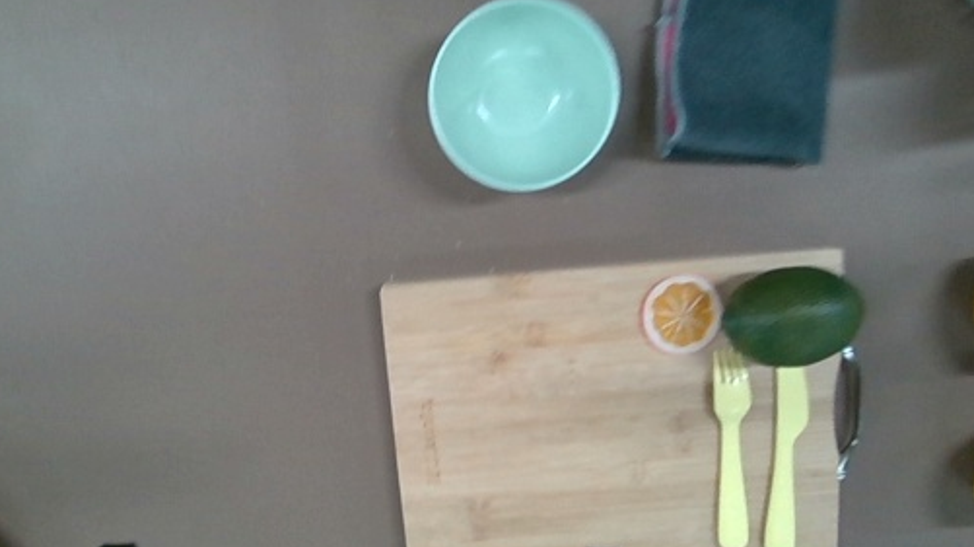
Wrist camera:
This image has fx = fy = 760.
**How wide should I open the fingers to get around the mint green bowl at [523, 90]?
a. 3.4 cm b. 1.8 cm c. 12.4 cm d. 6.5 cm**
c. 12.4 cm

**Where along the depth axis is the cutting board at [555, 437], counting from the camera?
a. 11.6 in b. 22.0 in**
b. 22.0 in

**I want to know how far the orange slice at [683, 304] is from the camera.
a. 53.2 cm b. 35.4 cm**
a. 53.2 cm

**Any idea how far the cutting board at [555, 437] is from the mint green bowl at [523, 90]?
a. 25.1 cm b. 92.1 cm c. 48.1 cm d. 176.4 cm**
a. 25.1 cm

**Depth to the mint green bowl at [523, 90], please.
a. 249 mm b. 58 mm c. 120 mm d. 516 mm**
d. 516 mm

